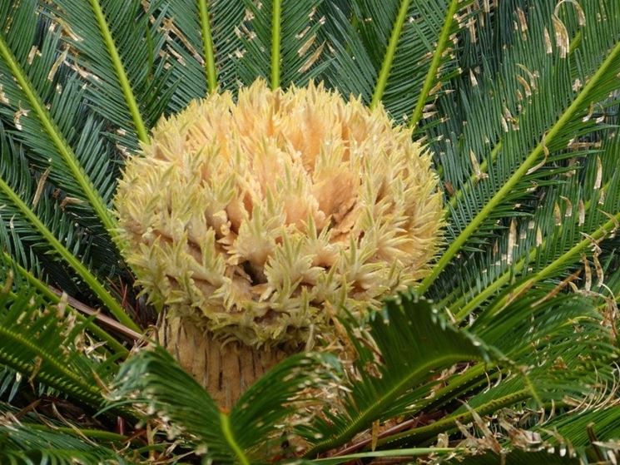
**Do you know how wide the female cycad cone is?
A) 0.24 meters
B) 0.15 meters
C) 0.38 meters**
C

